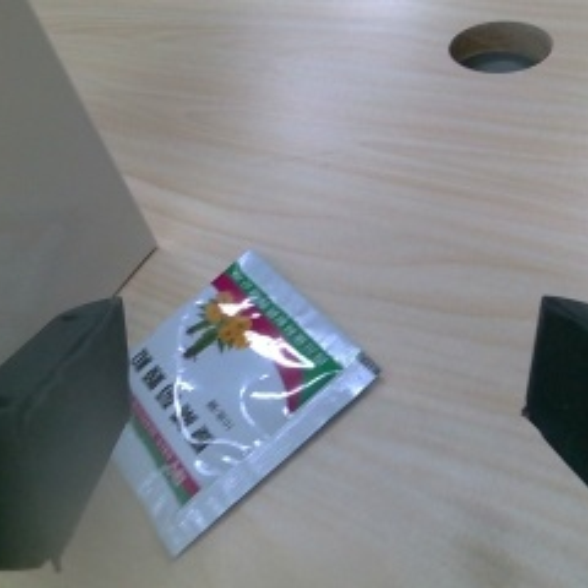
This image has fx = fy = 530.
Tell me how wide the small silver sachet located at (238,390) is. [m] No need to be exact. 0.08 m
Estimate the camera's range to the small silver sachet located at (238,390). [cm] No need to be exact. 17 cm
